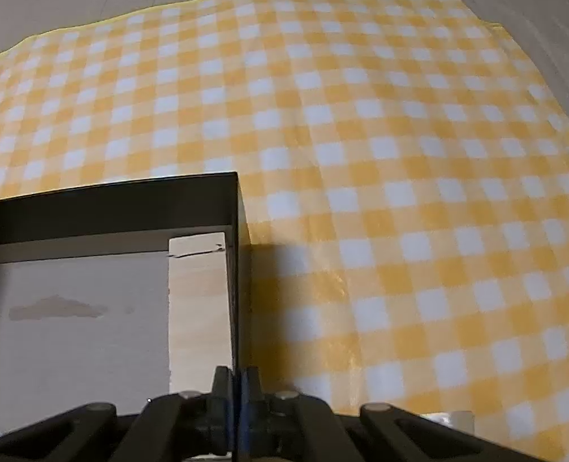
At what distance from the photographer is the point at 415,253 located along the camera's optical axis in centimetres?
25.6

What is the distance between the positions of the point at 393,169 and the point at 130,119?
0.21m

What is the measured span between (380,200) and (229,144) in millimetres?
115

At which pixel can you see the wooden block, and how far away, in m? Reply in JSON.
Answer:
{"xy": [199, 309], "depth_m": 0.219}

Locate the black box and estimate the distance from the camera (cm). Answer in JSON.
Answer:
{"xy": [83, 207], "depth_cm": 21.7}

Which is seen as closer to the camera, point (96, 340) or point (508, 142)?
point (96, 340)

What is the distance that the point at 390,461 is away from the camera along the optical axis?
65mm

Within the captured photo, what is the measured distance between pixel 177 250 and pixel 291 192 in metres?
0.09

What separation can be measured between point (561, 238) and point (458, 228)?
0.09m

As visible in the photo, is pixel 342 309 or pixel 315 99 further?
pixel 315 99

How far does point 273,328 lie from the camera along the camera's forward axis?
0.23 meters

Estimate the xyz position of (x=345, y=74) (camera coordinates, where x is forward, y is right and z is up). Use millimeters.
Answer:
(338, 54, 133)

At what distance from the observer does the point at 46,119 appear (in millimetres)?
338

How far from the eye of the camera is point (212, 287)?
8.88 inches

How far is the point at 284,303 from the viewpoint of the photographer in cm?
24.0

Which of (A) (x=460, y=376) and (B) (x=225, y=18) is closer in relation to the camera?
(A) (x=460, y=376)

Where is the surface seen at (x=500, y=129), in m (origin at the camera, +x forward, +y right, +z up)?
(0.317, 0.184, 0.088)

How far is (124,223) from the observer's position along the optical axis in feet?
0.76

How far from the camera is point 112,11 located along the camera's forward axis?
43.4cm
